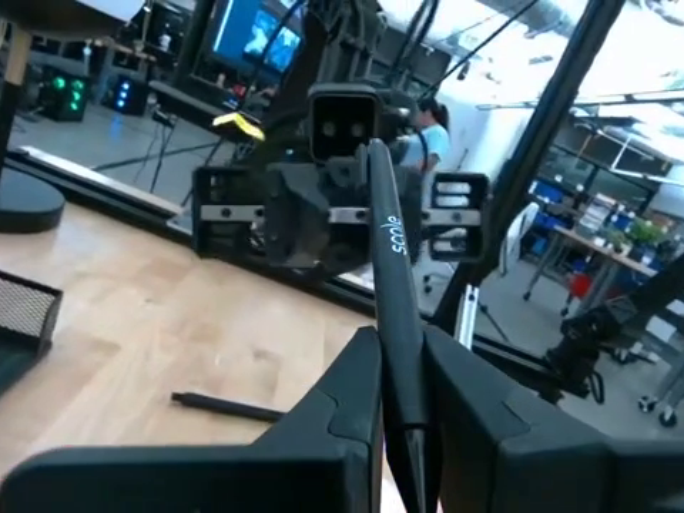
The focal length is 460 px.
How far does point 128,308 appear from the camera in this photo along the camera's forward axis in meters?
0.450

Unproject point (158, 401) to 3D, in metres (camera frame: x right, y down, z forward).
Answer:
(-0.139, 0.110, 0.351)

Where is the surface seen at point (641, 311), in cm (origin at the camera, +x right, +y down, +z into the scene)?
(44.4, 8.1, 66.8)

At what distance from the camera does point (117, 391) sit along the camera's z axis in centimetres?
34.3

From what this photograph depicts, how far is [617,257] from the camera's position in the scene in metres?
4.040

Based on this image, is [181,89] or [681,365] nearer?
[181,89]

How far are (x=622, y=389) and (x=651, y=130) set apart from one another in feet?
8.770

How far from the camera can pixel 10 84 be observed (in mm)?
488

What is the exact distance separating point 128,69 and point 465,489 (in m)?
5.837

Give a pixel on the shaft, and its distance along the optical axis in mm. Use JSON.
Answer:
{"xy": [398, 335], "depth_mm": 96}

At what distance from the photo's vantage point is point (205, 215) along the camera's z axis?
0.278 meters

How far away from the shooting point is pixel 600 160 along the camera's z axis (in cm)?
475.8

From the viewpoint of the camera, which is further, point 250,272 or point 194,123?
point 194,123

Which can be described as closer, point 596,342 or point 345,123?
point 345,123

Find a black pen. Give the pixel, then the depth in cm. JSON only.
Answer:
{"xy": [384, 230], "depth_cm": 11.9}

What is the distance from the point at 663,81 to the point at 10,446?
5.102 m

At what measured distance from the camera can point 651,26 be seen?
3.776 metres

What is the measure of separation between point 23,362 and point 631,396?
169.84 inches

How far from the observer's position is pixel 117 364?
0.369m
